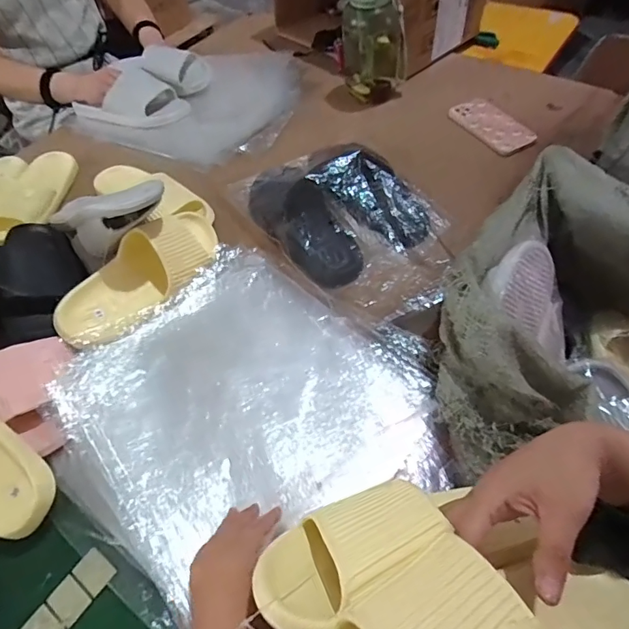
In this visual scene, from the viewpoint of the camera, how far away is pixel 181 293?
0.625 m

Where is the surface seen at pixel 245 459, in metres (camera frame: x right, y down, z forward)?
(-0.075, 0.155, 0.486)

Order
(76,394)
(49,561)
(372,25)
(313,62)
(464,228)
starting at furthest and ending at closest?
(313,62), (372,25), (464,228), (76,394), (49,561)

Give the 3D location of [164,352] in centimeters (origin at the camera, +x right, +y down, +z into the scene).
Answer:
(-18.9, 4.8, 57.0)

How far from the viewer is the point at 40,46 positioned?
1.013 m

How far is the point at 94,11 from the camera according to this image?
3.483 feet

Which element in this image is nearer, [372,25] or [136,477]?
[136,477]

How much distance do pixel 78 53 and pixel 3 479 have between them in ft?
3.235

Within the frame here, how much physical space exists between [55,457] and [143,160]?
54.7cm

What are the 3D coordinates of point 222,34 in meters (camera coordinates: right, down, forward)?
(-0.233, -0.712, 1.150)

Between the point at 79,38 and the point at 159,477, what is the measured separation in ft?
3.418

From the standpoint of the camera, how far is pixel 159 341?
0.580 metres

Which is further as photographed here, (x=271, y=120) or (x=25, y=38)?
(x=25, y=38)

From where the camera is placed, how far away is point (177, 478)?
477mm

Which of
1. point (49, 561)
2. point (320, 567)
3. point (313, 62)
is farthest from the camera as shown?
point (313, 62)

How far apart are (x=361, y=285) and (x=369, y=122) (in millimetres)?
438

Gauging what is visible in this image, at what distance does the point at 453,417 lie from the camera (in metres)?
0.476

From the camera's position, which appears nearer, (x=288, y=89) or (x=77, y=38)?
(x=288, y=89)

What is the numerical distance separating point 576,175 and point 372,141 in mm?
413

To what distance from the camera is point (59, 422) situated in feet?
1.660

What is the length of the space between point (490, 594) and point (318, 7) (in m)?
1.204

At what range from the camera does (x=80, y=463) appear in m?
0.489

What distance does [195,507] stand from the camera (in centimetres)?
45.9
